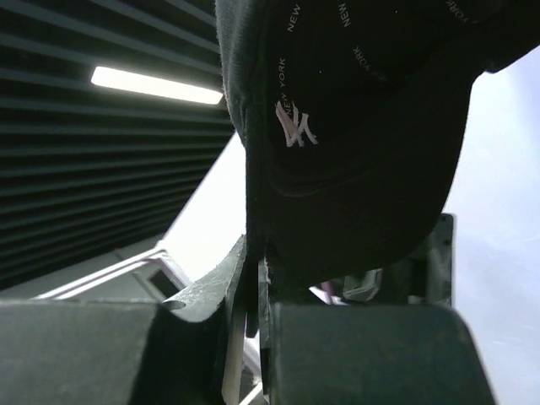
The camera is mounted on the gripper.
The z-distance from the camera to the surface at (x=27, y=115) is 1.67 m.
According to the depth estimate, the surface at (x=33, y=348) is 0.03 m from the camera.
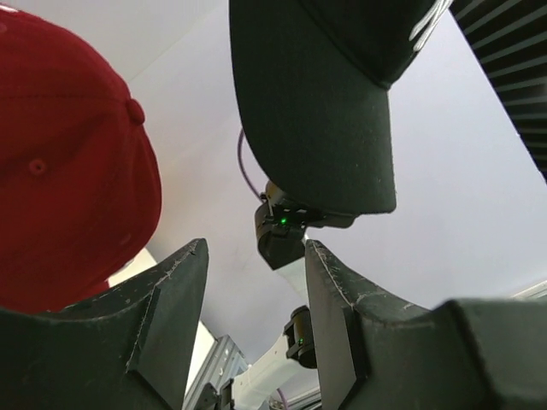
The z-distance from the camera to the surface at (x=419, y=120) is 0.79 m.
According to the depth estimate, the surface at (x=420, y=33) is 0.17 m from the camera.
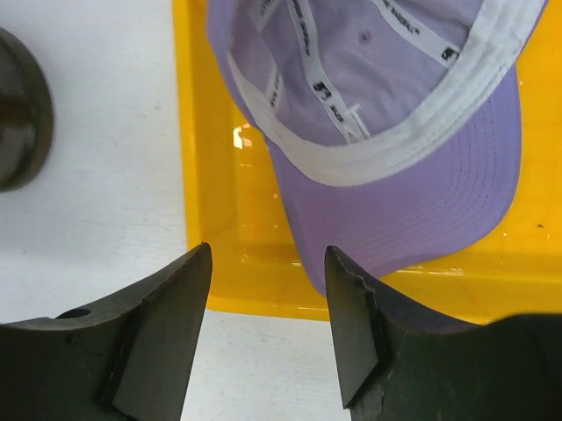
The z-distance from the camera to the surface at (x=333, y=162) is 0.24 m.
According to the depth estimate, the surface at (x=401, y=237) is 0.24 m from the camera.
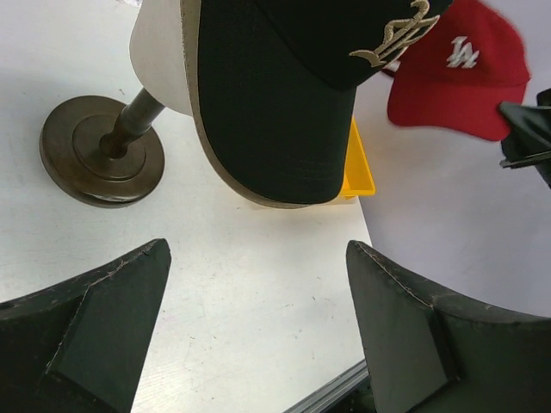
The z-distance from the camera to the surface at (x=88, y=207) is 0.42 m.
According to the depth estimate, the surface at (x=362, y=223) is 0.85 m from the camera.
